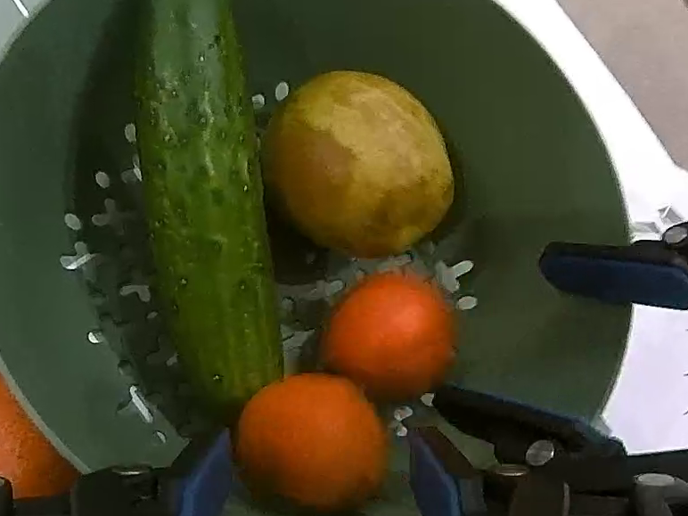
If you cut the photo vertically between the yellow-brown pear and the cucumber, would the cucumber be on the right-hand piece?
no
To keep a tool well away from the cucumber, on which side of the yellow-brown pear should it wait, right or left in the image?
right
